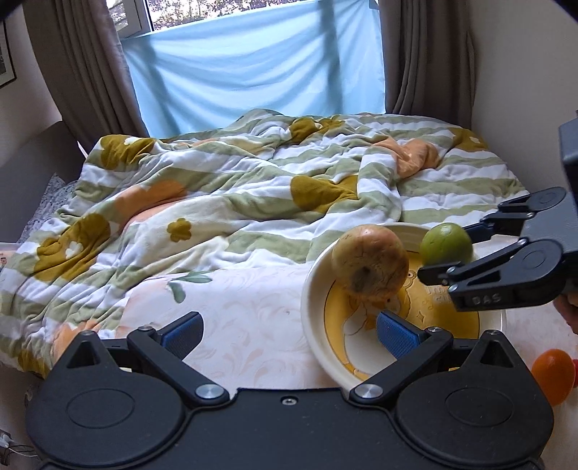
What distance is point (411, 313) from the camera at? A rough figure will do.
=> 24 cm.
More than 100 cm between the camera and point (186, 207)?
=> No.
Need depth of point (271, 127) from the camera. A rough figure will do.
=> 96 cm.
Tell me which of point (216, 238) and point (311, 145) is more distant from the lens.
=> Point (311, 145).
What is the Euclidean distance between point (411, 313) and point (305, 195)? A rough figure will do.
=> 45 cm.
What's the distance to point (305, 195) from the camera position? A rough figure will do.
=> 64 cm.
